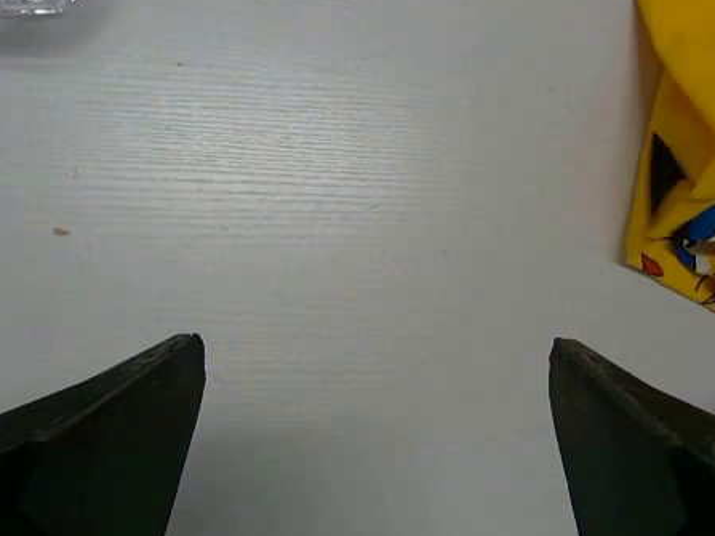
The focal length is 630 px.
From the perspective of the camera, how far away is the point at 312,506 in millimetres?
338

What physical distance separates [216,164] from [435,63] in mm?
136

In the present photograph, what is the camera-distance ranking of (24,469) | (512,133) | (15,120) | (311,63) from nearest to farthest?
(24,469) → (15,120) → (311,63) → (512,133)

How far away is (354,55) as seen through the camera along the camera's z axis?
347 millimetres

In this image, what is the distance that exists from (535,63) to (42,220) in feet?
0.93

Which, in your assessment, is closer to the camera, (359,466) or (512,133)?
(359,466)

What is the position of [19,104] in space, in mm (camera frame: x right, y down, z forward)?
(-159, -77, 307)

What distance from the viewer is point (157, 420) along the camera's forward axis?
0.12m

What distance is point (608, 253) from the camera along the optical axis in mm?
386

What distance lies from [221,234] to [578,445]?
242 millimetres

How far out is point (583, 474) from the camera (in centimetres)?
11.8

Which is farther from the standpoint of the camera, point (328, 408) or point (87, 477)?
point (328, 408)

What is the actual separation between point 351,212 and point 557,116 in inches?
5.64

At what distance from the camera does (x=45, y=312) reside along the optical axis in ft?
1.01

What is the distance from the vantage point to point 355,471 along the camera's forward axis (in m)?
0.34

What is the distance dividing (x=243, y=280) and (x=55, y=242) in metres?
0.09

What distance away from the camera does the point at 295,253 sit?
1.108ft

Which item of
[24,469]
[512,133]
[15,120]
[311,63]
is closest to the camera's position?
[24,469]

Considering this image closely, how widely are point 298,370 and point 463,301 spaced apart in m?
0.10

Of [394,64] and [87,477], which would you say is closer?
[87,477]

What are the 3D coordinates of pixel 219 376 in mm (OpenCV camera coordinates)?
(-71, 56, 328)

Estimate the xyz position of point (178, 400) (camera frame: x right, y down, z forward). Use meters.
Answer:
(-0.038, 0.028, 0.134)

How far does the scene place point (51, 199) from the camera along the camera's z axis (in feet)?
1.02
